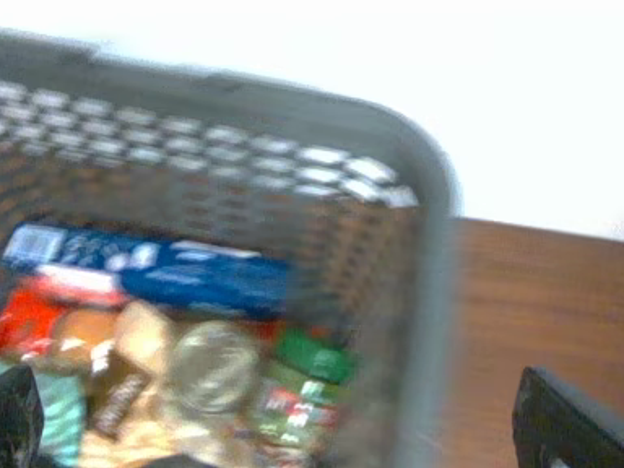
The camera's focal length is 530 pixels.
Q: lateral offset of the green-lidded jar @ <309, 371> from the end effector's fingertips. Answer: Right by 2.1 centimetres.
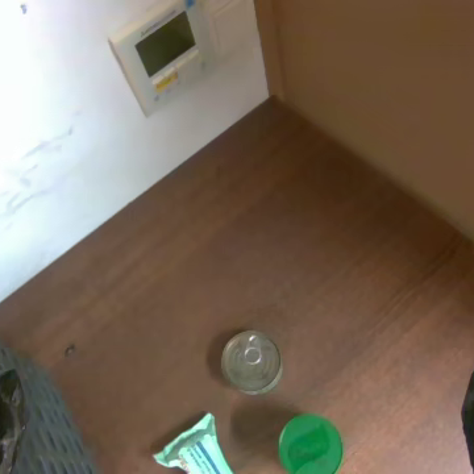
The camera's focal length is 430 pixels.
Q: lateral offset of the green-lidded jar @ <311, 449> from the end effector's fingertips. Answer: Right by 6.3 centimetres.
